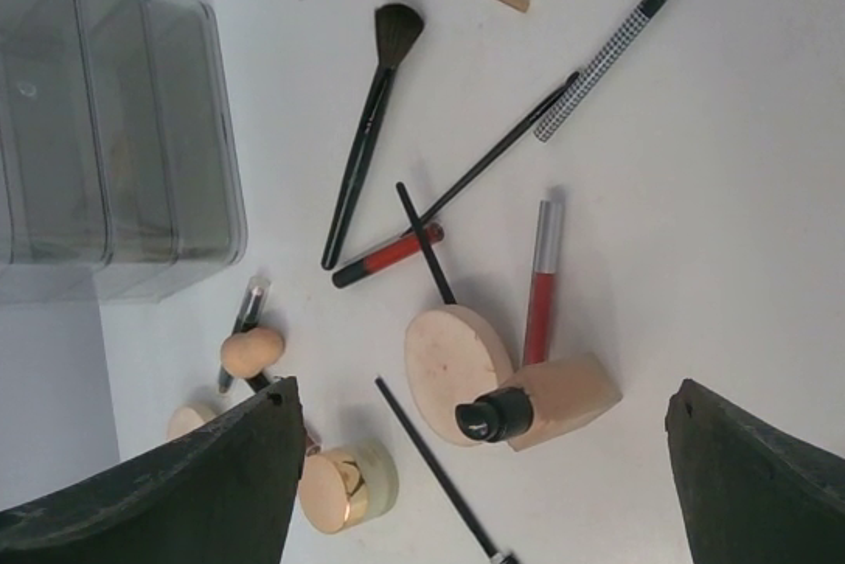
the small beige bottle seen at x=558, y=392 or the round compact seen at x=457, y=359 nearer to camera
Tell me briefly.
The small beige bottle, it seems.

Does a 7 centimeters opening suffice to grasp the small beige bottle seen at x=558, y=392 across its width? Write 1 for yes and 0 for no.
1

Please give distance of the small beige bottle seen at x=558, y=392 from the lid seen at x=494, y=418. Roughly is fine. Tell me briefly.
Close to 4 centimeters.

